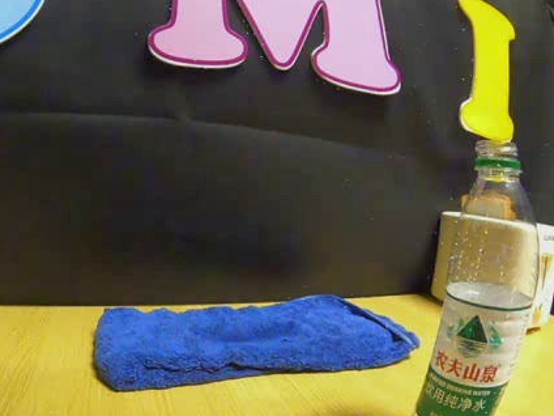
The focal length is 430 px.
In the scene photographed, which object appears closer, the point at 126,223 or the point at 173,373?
the point at 173,373

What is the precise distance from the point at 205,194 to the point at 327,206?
17.8 centimetres

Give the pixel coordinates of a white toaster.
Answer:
[546,271]

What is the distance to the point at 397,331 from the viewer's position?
440 millimetres

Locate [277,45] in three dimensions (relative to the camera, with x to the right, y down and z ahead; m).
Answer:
(0.022, -0.226, 0.497)

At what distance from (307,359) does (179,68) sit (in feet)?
1.24

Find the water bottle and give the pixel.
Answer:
(469,342)

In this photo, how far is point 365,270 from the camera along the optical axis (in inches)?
25.85

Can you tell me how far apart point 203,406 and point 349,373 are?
0.16 m

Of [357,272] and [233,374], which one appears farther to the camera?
[357,272]

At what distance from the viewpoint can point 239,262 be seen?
1.841ft

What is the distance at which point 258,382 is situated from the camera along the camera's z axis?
14.00 inches

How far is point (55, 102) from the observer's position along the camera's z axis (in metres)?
0.41

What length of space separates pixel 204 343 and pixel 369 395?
171 mm

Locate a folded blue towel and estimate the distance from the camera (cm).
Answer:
[247, 342], 40.2 cm

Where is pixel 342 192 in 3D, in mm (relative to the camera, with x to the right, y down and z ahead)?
(96, -25, 595)

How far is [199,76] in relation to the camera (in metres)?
0.47

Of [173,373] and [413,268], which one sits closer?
[173,373]

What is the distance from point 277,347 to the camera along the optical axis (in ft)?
1.30

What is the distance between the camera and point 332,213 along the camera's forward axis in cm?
59.8
